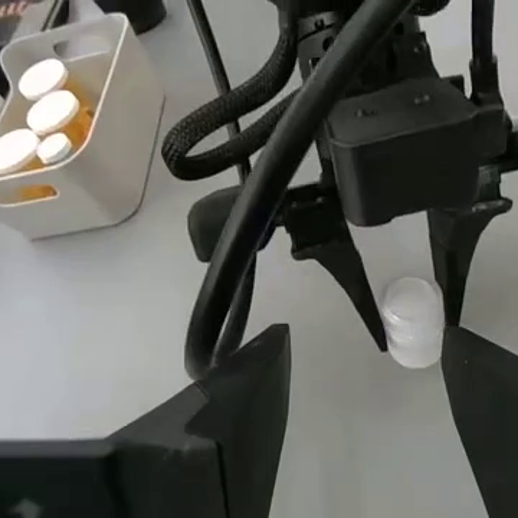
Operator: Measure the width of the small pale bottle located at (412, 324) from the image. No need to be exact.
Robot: 31 millimeters
